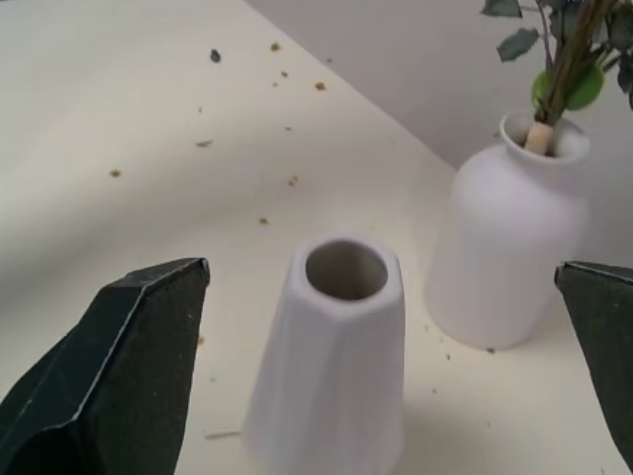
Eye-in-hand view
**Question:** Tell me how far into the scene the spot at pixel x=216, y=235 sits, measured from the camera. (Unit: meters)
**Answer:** It's about 0.43 m away.

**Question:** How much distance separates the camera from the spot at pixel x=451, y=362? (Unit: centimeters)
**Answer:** I'd say 36 cm.

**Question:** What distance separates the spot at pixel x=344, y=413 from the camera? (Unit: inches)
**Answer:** Roughly 10 in from the viewpoint.

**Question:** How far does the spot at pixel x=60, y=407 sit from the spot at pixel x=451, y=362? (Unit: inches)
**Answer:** Close to 13 in.

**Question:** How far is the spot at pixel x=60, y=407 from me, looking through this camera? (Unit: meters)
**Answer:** It's roughly 0.06 m from the lens.

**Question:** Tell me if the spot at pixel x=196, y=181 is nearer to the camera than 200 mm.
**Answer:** Nope.

